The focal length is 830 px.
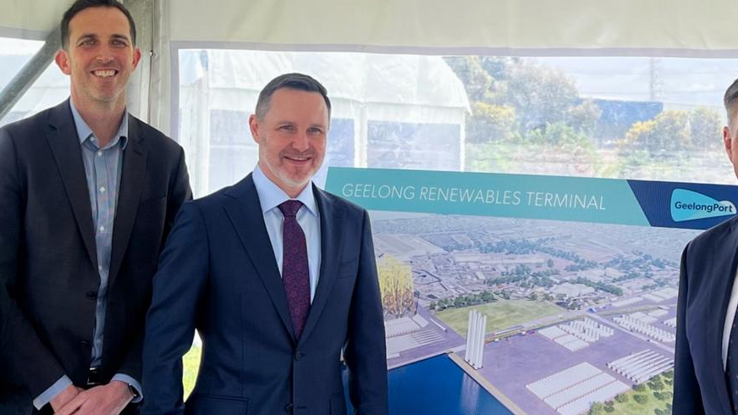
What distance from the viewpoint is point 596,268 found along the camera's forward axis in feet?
9.42

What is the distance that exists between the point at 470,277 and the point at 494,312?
0.48 ft

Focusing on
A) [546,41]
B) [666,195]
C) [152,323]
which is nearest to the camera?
[152,323]

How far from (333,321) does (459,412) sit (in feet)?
2.54

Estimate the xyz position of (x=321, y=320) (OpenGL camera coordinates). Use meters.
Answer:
(-0.13, -0.32, -2.32)

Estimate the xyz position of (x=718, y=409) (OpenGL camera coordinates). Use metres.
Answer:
(0.84, -0.49, -2.01)

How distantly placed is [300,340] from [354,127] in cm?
175

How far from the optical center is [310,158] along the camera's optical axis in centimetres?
237

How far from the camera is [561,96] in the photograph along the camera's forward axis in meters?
3.73

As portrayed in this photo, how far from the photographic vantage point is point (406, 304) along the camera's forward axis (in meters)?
2.99

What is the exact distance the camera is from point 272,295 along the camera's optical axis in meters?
2.27

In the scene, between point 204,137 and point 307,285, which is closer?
point 307,285

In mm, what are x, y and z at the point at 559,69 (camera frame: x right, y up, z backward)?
(839, 608, -3691)

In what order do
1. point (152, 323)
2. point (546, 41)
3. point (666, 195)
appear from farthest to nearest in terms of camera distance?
point (546, 41), point (666, 195), point (152, 323)

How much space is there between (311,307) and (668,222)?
129cm

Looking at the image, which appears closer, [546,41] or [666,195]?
[666,195]

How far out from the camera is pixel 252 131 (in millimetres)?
2388

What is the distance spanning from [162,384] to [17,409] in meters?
0.37

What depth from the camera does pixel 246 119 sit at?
394 centimetres

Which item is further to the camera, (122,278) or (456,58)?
(456,58)

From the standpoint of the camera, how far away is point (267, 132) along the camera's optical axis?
2.39 metres

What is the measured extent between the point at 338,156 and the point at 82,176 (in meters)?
1.57

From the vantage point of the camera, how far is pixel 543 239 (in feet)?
9.58
